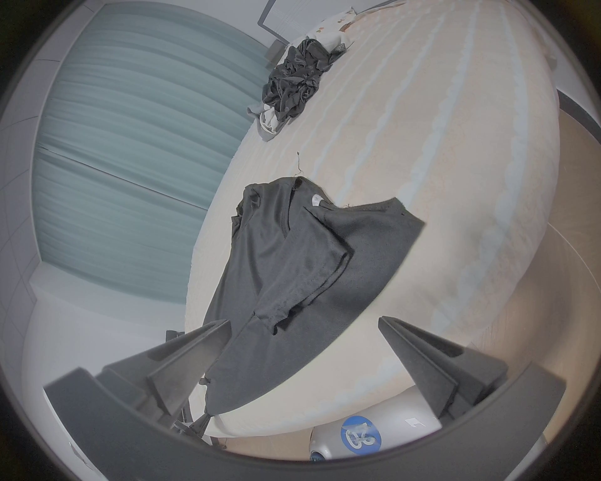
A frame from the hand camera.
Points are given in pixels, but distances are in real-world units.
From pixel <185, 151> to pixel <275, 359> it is 177.2 cm.
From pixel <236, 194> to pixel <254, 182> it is 17.8 cm.
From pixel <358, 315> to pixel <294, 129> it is 41.5 cm.
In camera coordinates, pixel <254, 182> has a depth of 45.2 cm.
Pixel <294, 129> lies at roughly 35.6 cm from the camera.
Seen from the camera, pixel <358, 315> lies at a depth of 13.0 cm.
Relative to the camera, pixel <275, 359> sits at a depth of 18.0 cm.
